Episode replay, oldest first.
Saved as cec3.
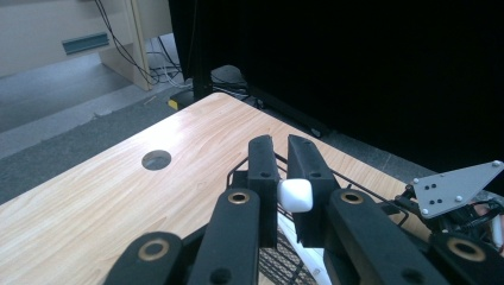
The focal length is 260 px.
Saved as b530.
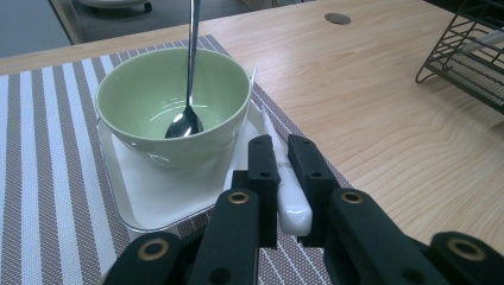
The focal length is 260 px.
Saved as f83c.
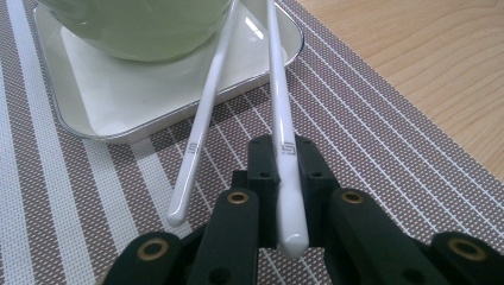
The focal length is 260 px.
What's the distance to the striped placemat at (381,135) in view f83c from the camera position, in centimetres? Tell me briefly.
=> I'd estimate 15.2 centimeters.
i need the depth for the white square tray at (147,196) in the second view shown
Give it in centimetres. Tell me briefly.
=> 21.4 centimeters, roughly.
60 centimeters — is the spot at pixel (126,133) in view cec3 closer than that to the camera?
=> No.
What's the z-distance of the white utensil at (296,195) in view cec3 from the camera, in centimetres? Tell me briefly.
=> It's 7.6 centimeters away.
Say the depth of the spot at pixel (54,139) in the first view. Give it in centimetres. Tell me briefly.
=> Maybe 128.3 centimeters.
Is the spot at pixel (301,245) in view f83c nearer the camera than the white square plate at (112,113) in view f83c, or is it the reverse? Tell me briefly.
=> The closer one is the spot at pixel (301,245) in view f83c.
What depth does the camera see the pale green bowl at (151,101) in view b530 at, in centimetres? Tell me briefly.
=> Around 24.7 centimeters.
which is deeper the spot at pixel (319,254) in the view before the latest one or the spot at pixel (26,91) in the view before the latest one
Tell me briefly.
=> Farther: the spot at pixel (26,91) in the view before the latest one
